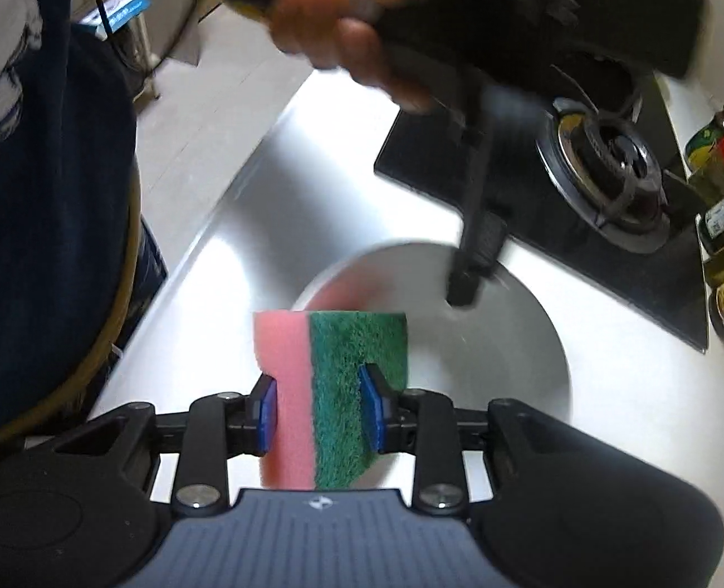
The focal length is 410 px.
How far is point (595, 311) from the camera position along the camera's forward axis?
31.0 cm

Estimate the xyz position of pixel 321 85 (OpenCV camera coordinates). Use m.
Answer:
(-0.032, -0.183, 0.333)

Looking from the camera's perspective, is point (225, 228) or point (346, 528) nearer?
point (346, 528)

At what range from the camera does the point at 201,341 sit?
230 millimetres

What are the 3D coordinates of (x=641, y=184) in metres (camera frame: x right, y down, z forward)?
(0.280, -0.103, 0.334)

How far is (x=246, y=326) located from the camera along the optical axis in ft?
0.79

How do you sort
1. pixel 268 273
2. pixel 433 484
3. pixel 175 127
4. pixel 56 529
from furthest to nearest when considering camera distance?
pixel 175 127 → pixel 268 273 → pixel 433 484 → pixel 56 529

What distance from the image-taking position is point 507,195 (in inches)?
12.85

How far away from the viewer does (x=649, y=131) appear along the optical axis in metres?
0.46

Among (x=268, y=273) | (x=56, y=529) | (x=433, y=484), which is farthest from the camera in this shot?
(x=268, y=273)

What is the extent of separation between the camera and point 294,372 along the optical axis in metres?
0.11

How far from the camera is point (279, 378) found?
4.34 inches

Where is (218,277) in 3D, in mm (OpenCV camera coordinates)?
(-89, -10, 247)

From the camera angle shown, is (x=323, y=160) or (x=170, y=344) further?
(x=323, y=160)

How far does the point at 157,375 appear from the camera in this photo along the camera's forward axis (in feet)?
0.71

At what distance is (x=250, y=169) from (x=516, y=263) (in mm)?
212

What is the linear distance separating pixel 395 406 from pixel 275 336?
0.04 m

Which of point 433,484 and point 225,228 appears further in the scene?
point 225,228

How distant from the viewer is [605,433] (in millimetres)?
270

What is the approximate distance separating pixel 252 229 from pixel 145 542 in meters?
0.24

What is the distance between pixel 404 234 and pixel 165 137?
4.438ft

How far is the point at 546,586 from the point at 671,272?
0.45m

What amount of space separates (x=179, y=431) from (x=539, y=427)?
3.18 inches
